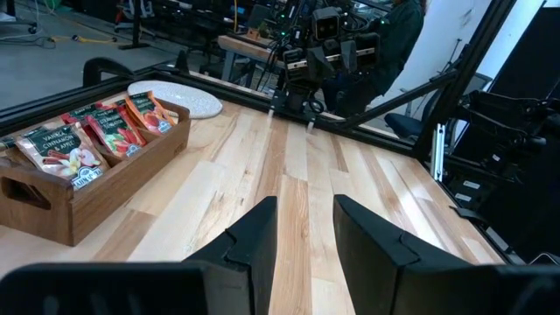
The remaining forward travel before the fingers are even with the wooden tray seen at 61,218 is 10.8 centimetres.
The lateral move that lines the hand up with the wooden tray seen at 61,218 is 19.5 centimetres to the left.
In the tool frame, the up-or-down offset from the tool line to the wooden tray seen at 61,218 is 7.0 centimetres down.
